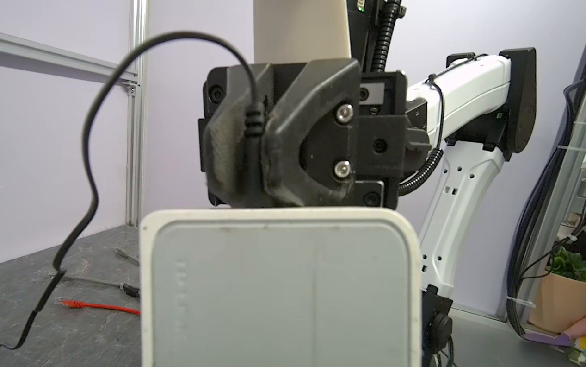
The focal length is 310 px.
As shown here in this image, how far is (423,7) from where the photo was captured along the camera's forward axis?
0.714 metres

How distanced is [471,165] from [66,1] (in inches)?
32.70

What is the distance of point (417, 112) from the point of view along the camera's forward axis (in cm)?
29.9

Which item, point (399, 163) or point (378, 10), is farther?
point (378, 10)

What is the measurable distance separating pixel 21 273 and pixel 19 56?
0.392 metres

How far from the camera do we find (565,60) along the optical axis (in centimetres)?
65.5

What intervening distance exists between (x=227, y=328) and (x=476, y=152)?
0.446 metres

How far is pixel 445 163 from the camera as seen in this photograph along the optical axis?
451mm

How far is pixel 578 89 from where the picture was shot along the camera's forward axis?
627 millimetres

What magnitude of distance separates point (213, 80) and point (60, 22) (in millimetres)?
725

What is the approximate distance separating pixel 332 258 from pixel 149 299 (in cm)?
4.3

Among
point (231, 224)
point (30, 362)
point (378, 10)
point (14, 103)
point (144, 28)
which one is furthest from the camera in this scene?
point (144, 28)

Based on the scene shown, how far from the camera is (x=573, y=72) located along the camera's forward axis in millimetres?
654

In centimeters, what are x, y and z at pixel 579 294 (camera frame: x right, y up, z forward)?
(57.5, -21.1, 65.3)

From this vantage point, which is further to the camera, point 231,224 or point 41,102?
point 41,102

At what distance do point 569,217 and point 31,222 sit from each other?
3.640ft

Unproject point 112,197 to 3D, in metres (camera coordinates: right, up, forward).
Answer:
(-0.518, -0.039, 0.861)

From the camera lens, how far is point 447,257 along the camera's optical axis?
42.3 cm

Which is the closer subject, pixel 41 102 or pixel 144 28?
pixel 41 102

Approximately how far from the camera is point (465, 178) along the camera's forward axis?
431 mm

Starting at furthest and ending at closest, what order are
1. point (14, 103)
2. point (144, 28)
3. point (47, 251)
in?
point (144, 28) > point (47, 251) > point (14, 103)

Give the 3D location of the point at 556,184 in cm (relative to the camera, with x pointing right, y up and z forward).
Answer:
(51.4, -0.6, 65.0)

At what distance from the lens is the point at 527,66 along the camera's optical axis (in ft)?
1.305
